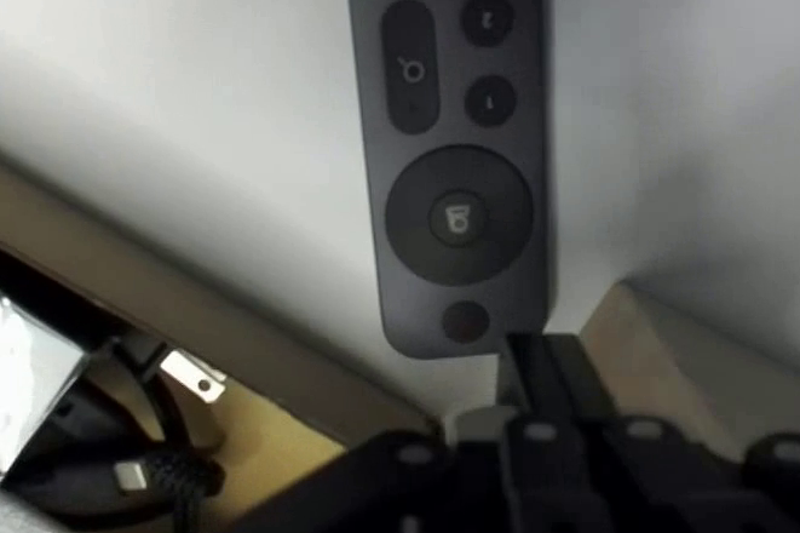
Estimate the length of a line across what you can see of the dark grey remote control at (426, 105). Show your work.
Real span: about 4.6 cm
Opposite edges: (361, 107), (546, 103)
Apparent span = sqrt((546 - 361)^2 + (107 - 103)^2) = 185 px
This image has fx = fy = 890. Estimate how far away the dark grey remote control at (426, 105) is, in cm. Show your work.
Distance = focal length * real span / apparent span = 890 * 4.6 / 185 = 22.1 cm
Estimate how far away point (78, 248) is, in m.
0.217
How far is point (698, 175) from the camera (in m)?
0.234
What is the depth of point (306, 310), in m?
0.249
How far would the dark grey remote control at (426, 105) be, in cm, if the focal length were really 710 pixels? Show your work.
Distance = focal length * real span / apparent span = 710 * 4.6 / 185 = 17.7 cm
